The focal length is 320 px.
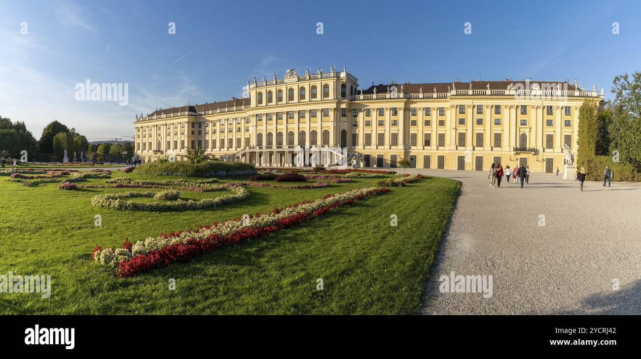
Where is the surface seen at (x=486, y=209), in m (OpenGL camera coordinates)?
(7.36, -1.31, -13.96)

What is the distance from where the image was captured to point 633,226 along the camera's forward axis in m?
10.6

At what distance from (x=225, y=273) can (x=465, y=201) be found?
544 inches

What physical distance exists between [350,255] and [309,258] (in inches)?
36.0

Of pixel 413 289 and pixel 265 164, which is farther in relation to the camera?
pixel 265 164

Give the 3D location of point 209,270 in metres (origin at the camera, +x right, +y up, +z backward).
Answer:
(-2.11, -1.73, -6.00)

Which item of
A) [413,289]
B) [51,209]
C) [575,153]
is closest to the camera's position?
[413,289]

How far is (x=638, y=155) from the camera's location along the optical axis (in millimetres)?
30188

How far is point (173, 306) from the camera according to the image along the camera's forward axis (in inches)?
180

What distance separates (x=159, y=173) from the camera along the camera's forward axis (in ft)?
92.6

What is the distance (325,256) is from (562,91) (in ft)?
217

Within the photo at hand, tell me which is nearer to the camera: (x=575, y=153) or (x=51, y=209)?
(x=51, y=209)

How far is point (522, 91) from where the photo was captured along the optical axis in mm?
56281

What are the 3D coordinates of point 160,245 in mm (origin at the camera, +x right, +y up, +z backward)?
(-3479, -1441, -6883)

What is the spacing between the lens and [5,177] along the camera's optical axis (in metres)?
24.4

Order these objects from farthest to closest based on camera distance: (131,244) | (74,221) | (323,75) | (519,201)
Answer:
(323,75) > (519,201) > (74,221) > (131,244)

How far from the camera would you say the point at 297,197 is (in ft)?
54.2

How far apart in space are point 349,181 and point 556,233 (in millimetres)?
16730

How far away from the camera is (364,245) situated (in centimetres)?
777

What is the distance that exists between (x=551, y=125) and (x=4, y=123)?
117 metres

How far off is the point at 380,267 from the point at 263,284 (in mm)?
2373

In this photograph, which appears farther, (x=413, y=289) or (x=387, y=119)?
(x=387, y=119)

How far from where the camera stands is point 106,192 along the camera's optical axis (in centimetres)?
1675
